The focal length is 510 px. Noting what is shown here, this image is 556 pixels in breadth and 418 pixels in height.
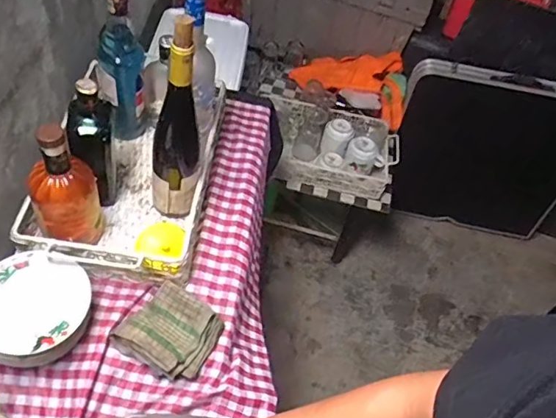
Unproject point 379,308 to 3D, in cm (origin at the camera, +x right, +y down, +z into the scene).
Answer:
(34.8, 34.3, 177.4)

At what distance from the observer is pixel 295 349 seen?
5.293ft

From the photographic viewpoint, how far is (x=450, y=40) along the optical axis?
1644mm

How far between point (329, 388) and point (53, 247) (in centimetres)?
108.7

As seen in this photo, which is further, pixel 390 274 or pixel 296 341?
pixel 390 274

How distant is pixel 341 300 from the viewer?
176.5 cm

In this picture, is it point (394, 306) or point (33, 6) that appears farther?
point (394, 306)

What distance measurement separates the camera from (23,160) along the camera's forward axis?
783 mm

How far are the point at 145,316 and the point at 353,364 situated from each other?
101.9 centimetres

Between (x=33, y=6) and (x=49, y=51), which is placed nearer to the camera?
(x=33, y=6)

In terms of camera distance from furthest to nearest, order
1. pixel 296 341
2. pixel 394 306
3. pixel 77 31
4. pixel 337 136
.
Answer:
pixel 394 306 > pixel 296 341 > pixel 337 136 > pixel 77 31

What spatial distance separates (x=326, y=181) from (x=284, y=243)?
44.5 centimetres

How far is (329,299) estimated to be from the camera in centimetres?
175.6

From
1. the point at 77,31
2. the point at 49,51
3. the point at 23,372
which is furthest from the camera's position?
the point at 77,31

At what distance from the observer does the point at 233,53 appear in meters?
1.46

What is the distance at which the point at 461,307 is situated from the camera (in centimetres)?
182.0

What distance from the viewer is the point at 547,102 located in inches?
64.62

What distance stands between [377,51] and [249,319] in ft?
3.79

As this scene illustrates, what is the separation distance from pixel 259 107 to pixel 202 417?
24.17 inches

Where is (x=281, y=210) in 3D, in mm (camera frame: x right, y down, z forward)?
(11, 4, 1797)

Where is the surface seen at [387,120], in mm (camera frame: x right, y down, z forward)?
(344, -277, 1610)

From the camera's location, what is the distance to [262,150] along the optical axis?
1.00m

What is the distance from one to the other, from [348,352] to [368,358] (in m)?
0.06
